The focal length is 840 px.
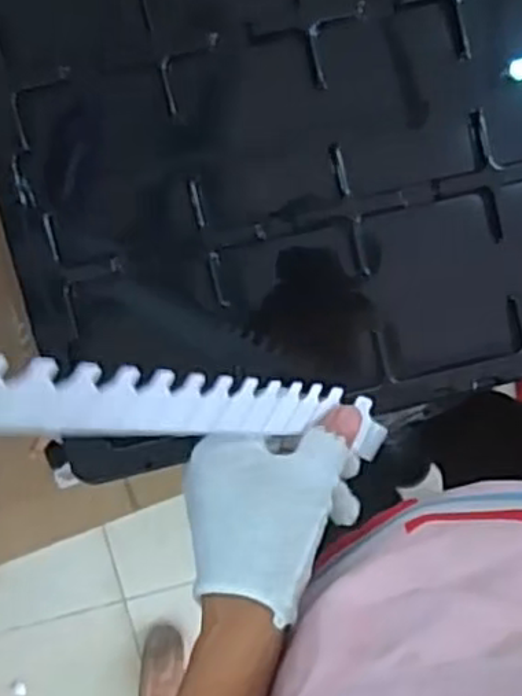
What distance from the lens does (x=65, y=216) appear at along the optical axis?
47.5cm

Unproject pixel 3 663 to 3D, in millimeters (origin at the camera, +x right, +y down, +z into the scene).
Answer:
(-389, 483, 1327)

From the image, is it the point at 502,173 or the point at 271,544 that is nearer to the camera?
the point at 271,544

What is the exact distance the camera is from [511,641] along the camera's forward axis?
0.30 metres

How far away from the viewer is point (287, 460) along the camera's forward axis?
423mm

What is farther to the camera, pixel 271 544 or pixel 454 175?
pixel 454 175

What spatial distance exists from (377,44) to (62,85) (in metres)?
0.17

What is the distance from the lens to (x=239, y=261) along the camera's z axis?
0.48 metres

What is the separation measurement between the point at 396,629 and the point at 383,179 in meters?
0.25

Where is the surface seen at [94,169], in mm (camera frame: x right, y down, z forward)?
(-90, -97, 476)

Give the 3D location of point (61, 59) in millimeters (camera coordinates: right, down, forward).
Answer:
(-106, -155, 472)

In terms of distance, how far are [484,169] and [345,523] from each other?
211 millimetres

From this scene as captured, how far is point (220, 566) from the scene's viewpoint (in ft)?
1.31

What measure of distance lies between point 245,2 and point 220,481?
25.8 cm

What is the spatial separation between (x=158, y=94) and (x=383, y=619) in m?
0.30

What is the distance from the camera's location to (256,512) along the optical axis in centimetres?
40.4

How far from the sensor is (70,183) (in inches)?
18.69

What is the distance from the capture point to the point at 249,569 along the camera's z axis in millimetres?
395

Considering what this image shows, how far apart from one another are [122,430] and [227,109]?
21.7 centimetres

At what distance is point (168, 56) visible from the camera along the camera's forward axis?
1.537 ft
